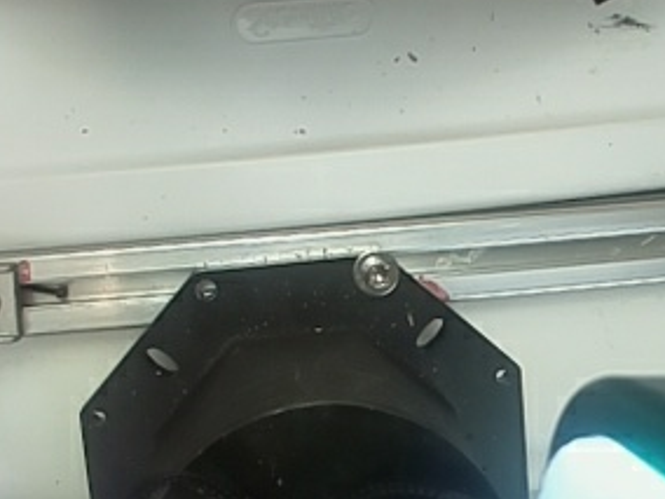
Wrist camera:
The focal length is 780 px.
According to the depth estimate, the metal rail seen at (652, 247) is 27.6 cm from the camera.
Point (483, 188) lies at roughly 26.8 cm from the camera.
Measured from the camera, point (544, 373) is 27.4 cm away.
